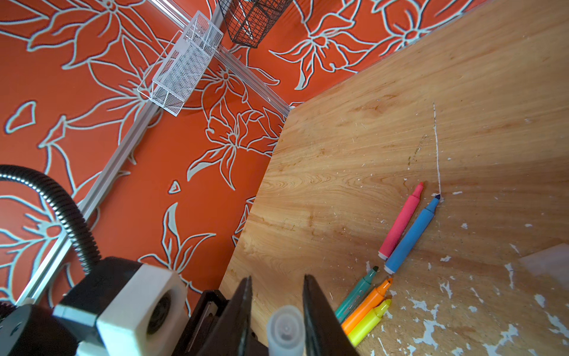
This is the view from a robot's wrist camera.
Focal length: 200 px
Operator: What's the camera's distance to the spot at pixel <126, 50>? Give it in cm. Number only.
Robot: 60
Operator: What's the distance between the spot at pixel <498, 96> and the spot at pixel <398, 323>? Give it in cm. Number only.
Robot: 32
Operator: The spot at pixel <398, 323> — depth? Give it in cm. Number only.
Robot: 25
